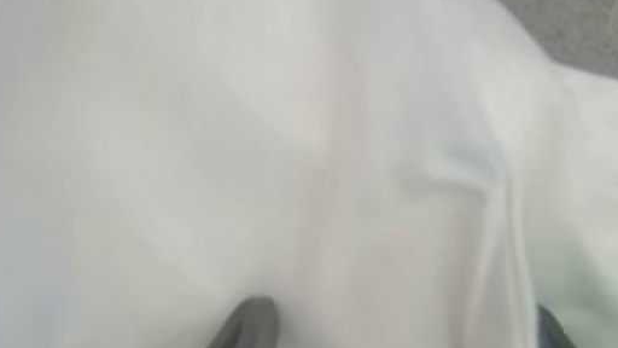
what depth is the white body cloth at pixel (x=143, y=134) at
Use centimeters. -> It's about 11.2 centimeters away.
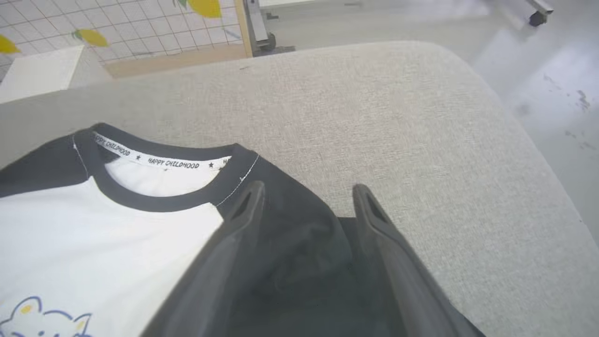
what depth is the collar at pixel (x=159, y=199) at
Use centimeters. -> It's about 18.8 centimeters away.
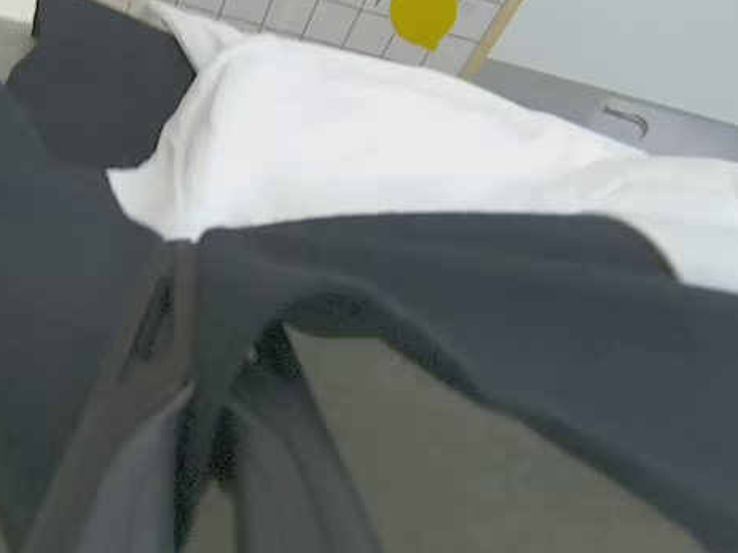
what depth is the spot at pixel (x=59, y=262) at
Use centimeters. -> It's about 18.7 centimeters away.
